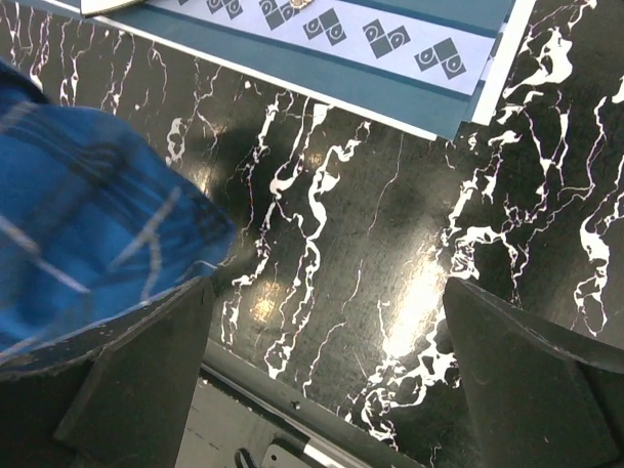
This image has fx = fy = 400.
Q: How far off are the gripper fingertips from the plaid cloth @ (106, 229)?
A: ~14.6 cm.
